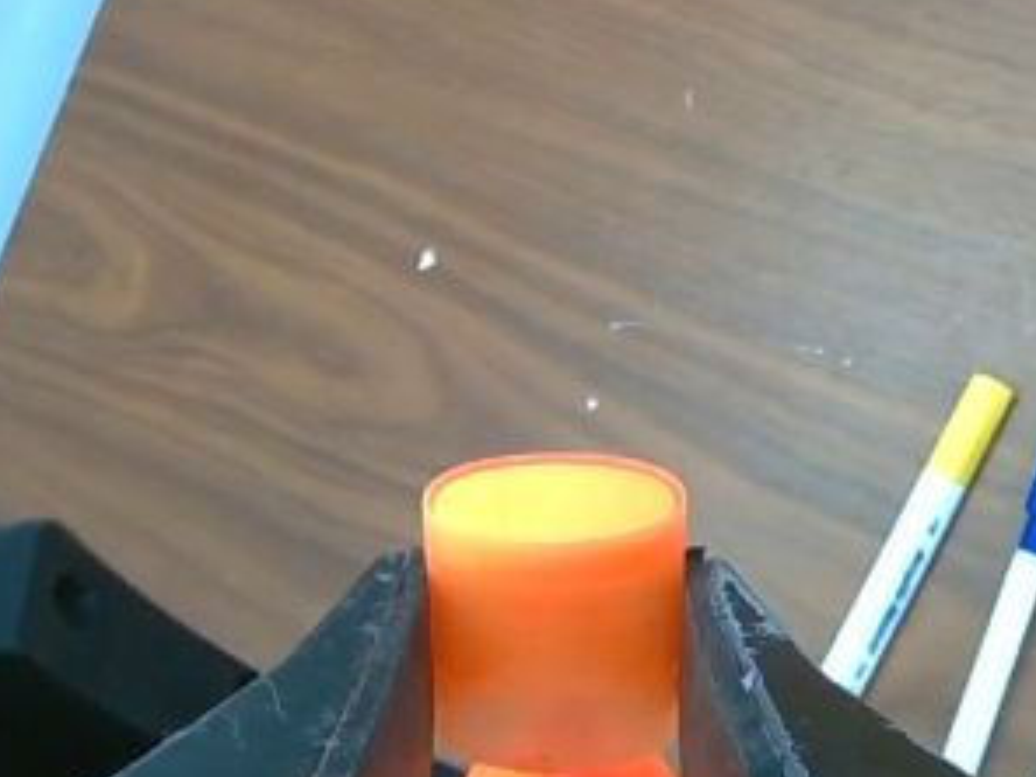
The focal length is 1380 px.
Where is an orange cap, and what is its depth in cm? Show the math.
Pixel: (554, 551)
Endpoints: (554, 456), (554, 768)
Size in the image = 768 - 456 = 312 px
Actual size ≈ 3.2 cm
Distance from the camera = focal length · actual size / size in the image = 1380 · 3.2 / 312 = 14.2 cm
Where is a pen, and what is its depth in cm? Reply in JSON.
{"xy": [936, 498], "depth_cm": 37.9}
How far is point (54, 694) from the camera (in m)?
0.168
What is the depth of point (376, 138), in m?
0.509
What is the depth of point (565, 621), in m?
0.133
